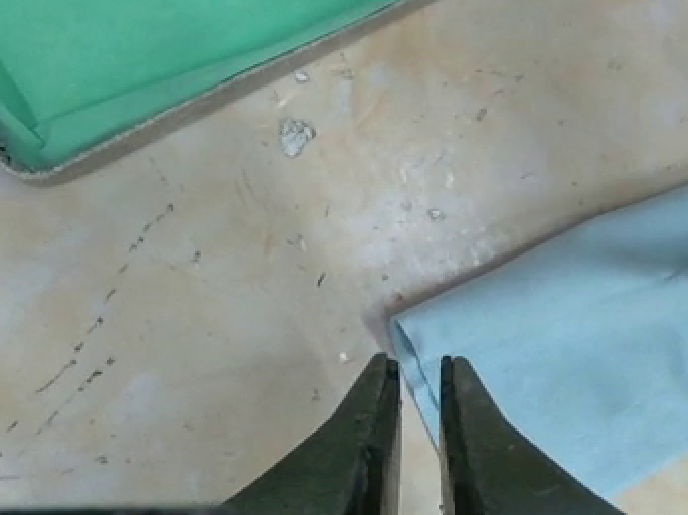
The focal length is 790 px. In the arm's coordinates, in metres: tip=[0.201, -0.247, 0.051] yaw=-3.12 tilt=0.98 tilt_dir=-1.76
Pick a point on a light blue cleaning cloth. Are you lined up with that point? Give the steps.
Light blue cleaning cloth: pixel (640, 330)
Spot straight below the gripper: (371, 370)
Error right in the picture ≈ 0.070 m
Error up in the picture ≈ 0.009 m
Picture right, in the arm's axes = (cos(yaw), sin(yaw)) = (cos(-3.12), sin(-3.12)) = (-1.000, -0.022)
Picture up, in the arm's axes = (-sin(yaw), cos(yaw)) = (0.022, -1.000)
Move = error right × picture right + error up × picture up = 0.070 × (-1.000, -0.022) + 0.009 × (0.022, -1.000) = (-0.070, -0.011) m
Target = tip + move = (0.201, -0.247) + (-0.070, -0.011) = (0.131, -0.258) m
Distance to move = √((-0.070)² + (-0.011)²) = 0.071 m
Lined up (within 0.02 m)? 0.071 ≥ 0.02, so no
